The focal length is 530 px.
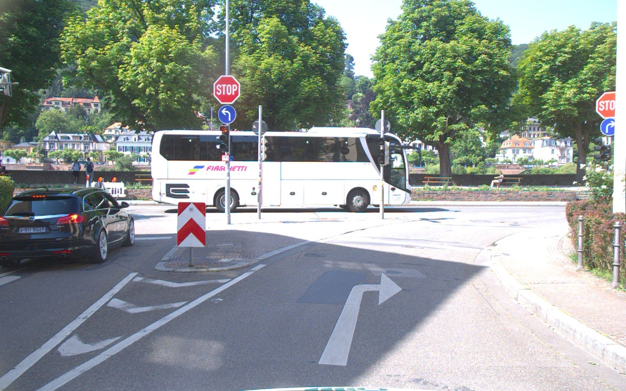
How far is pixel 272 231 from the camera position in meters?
15.3

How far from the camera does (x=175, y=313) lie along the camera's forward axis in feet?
20.9

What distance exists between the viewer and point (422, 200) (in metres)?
34.5

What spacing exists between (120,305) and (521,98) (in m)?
39.3

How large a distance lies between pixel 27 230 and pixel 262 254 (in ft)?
14.6

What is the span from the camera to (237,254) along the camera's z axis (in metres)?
10.9

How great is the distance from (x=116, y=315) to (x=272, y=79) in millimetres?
29311

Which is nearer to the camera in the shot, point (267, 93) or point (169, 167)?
point (169, 167)

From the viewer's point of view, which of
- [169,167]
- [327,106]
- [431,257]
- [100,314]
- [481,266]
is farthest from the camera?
[327,106]

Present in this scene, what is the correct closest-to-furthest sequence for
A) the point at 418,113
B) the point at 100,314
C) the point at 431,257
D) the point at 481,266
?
1. the point at 100,314
2. the point at 481,266
3. the point at 431,257
4. the point at 418,113

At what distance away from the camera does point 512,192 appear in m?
35.6

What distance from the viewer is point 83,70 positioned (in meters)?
32.6

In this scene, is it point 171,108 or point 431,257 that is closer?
point 431,257

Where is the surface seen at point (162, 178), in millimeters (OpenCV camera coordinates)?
(-6834, -600, 23128)

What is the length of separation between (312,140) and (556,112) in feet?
84.0

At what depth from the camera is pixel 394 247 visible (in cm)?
1312

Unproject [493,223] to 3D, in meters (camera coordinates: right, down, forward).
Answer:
(6.78, 1.13, 20.31)

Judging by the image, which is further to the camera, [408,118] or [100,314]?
[408,118]

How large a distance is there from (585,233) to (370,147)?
15.8 metres

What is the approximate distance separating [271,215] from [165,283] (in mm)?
14073

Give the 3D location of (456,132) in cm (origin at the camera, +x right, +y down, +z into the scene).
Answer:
(1188, -490, 4511)

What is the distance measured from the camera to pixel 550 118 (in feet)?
156

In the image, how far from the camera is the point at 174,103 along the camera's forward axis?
35.8 metres
